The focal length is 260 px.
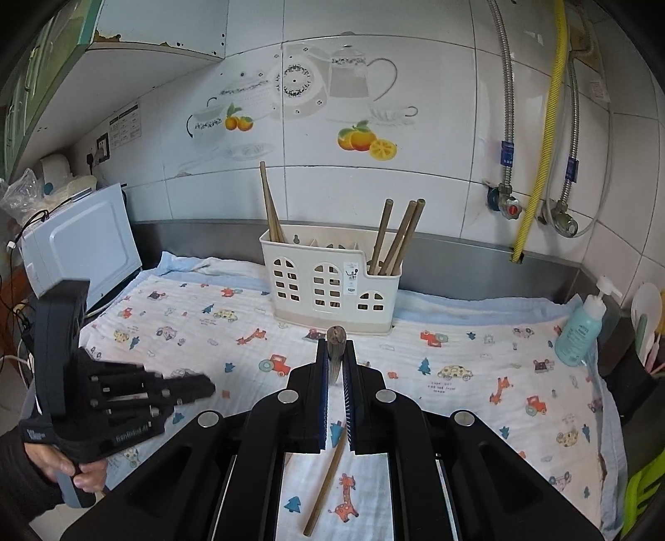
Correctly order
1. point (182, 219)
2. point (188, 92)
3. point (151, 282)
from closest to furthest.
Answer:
point (188, 92), point (151, 282), point (182, 219)

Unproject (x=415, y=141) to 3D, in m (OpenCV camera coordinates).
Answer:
(0.138, -0.232, 0.358)

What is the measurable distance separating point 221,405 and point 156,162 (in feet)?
1.895

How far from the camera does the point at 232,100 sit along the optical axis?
37.2cm

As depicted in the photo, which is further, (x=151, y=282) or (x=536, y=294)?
(x=151, y=282)

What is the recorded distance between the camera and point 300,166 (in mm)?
427

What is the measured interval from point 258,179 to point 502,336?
53.4 centimetres

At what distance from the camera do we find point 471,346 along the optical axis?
352 millimetres

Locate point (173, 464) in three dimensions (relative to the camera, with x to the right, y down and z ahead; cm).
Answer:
(-4.4, 5.0, 4.7)

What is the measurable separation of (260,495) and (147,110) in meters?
0.733

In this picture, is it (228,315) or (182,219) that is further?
(182,219)

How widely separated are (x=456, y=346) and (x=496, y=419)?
0.139 metres

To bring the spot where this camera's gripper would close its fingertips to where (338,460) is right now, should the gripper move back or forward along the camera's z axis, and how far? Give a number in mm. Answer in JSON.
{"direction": "forward", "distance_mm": 92}

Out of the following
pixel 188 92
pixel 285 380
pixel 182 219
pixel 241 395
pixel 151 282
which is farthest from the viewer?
pixel 182 219

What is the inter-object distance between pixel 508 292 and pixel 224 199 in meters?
0.620

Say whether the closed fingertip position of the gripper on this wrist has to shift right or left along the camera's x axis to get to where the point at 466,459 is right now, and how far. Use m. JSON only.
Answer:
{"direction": "right", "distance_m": 0.035}

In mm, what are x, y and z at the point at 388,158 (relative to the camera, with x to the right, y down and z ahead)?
(95, -208, 386)

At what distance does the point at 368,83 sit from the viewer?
1.049 ft

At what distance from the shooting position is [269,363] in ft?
1.109

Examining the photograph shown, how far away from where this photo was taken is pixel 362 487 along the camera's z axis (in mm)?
195

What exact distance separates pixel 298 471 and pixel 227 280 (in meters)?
0.402

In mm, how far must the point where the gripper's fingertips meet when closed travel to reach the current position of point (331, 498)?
184

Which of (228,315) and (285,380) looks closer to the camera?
(285,380)

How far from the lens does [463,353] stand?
34.3cm

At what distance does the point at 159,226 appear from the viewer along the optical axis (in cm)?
54.7

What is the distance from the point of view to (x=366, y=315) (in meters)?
0.367

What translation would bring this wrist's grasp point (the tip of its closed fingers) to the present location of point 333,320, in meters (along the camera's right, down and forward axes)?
(0.001, 0.020, 0.254)
